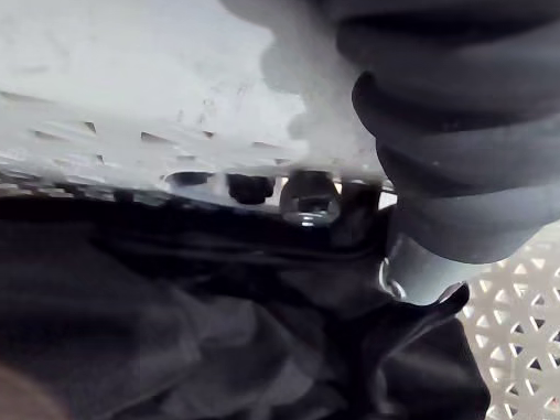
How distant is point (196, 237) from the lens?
12.2 centimetres

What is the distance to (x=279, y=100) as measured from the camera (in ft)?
0.223

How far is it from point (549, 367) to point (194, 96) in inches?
7.02

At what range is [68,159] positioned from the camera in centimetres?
9.5

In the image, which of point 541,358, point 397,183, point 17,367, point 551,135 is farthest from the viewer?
point 541,358

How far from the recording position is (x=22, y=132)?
0.081 meters

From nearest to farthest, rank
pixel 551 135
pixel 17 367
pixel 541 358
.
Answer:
pixel 551 135
pixel 17 367
pixel 541 358

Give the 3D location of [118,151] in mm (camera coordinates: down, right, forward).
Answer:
(-15, -41, 86)

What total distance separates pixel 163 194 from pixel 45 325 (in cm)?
5.1

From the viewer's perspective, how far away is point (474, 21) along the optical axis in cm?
4.0

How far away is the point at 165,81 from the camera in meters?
0.062

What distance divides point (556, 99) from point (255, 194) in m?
0.077

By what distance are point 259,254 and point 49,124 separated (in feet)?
0.236

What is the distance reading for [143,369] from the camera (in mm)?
101

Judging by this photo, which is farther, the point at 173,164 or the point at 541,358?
the point at 541,358

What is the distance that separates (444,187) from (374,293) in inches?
2.66

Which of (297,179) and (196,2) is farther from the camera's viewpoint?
(297,179)

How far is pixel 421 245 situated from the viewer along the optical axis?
7.8 centimetres

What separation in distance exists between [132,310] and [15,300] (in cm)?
3.1

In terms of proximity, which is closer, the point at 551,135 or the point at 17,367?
the point at 551,135

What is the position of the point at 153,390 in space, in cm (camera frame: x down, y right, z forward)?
(5.5, -3.8, 10.2)

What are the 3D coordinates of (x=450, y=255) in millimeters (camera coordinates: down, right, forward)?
(11, 39, 76)

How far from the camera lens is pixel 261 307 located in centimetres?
12.4
